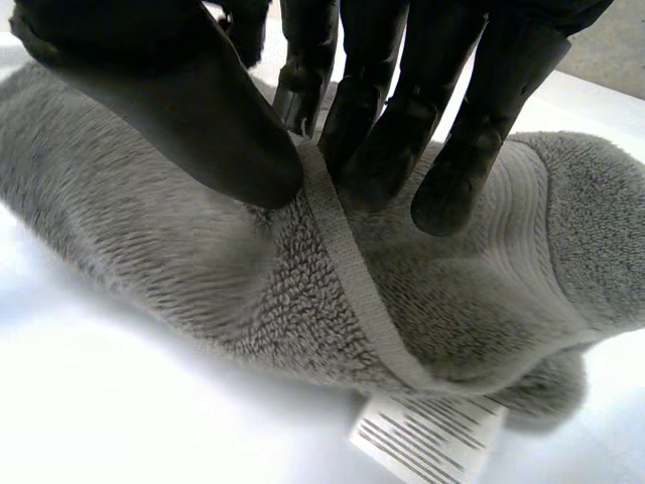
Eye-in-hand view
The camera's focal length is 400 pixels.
Prompt: I'd like the distance from the camera to the spot at (161,438).
Response: 211 mm

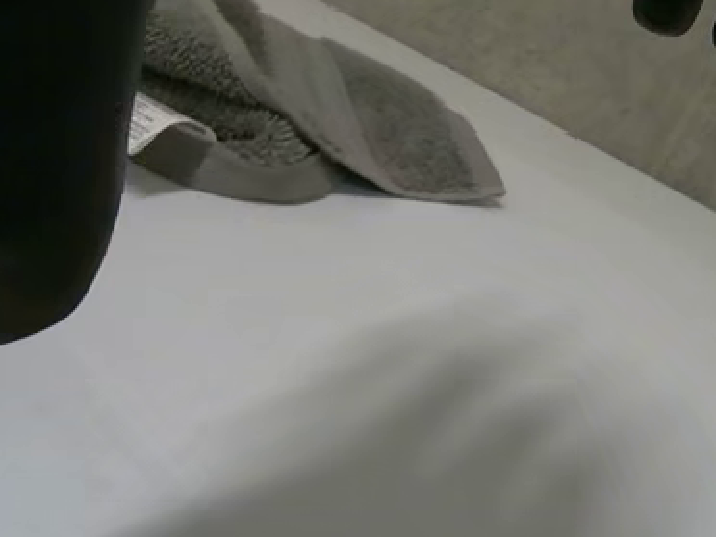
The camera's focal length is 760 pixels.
Prompt: I'd like the distance from the camera to the spot at (536,322).
Response: 378 mm

